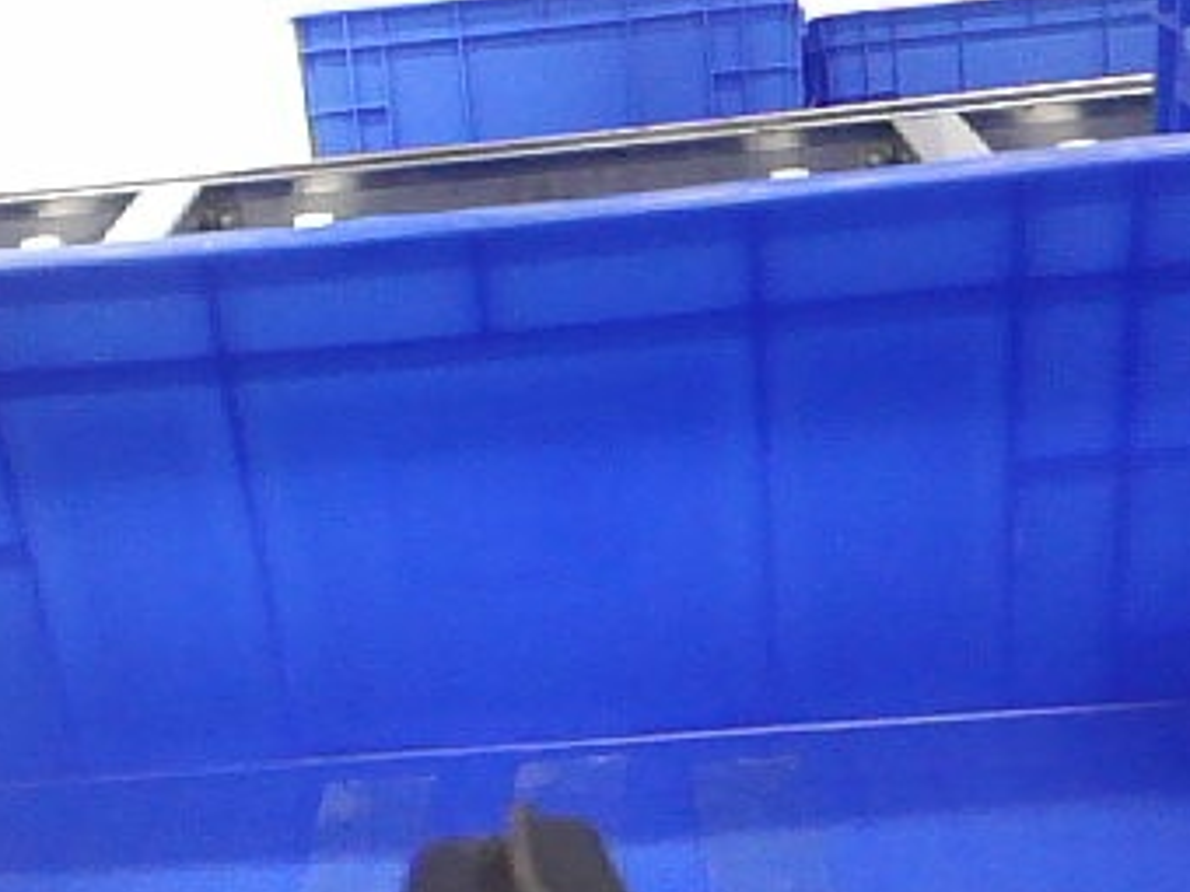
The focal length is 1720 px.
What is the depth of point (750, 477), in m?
0.457
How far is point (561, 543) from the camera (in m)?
0.467
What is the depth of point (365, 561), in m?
0.472
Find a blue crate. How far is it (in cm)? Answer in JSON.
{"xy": [691, 47], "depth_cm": 147.6}
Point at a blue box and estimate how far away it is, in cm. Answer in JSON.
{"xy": [1034, 582], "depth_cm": 46.8}
